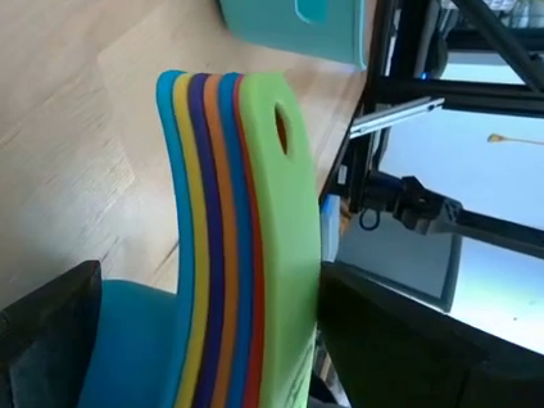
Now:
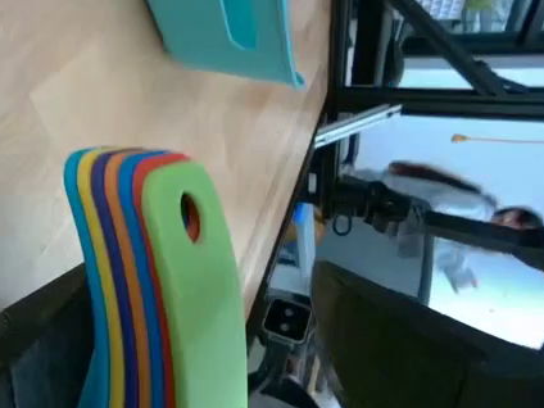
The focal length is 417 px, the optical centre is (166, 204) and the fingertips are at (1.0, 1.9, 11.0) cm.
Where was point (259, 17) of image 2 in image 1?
out of view
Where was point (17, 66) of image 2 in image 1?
[88, 25]
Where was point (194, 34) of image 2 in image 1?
[257, 5]
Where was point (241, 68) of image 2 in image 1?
[300, 44]
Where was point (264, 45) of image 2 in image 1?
[333, 17]
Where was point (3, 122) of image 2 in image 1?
[72, 82]
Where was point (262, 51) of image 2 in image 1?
[328, 24]
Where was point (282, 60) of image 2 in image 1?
[352, 33]
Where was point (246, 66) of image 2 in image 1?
[307, 41]
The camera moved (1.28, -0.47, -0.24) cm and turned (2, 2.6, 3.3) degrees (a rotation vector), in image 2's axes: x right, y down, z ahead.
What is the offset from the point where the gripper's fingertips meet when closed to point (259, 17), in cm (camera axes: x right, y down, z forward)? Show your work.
Match in image 1: out of view, so can't triangulate
Depth by eye ≈ 14.4 cm
Right of the camera = (x - centre x) · depth / focal length = (259 - 166) · 14.4 / 417 = 3.2 cm
Down from the camera = (y - centre y) · depth / focal length = (17 - 204) · 14.4 / 417 = -6.5 cm
Offset = (right, down, depth) - fingertips = (3.2, -6.5, 14.4) - (1.0, 1.9, 11.0) = (2.2, -8.4, 3.4) cm
Is that point where the fingertips would close? no
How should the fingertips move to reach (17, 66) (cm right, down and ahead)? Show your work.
Match in image 1: (88, 25)
Lens distortion: small
Without the rotation = (88, 25) rotated by (-2, -2.6, -3.3) degrees = (60, 46)
Disparity in x = 60 - 17 = 43 px
Pixels from centre = 60 - 166 = -106 px
Depth = (focal length · move right - pixels from centre · move ahead) / disparity = (417 · 1.28 - (-106) · (-0.24)) / 43 = (533.76 - 25.44) / 43 = 508.32 / 43 = 11.8 cm
Right of the camera = (x - centre x) · depth / focal length = (17 - 166) · 11.8 / 417 = -4.2 cm
Down from the camera = (y - centre y) · depth / focal length = (66 - 204) · 11.8 / 417 = -3.9 cm
Offset = (right, down, depth) - fingertips = (-4.2, -3.9, 11.8) - (1.0, 1.9, 11.0) = (-5.2, -5.8, 0.8) cm
Is that point where the fingertips would close? no
